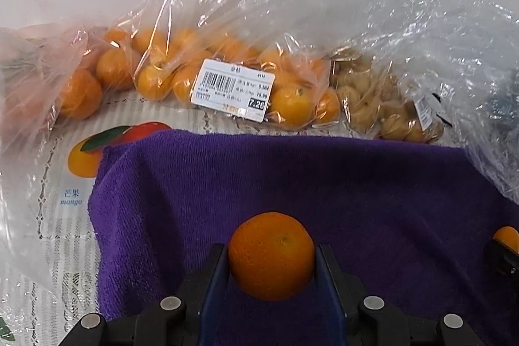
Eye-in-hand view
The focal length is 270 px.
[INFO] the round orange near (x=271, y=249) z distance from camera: 10.7 cm
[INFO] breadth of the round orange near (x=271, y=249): 3.5 cm
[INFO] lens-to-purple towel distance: 18.7 cm
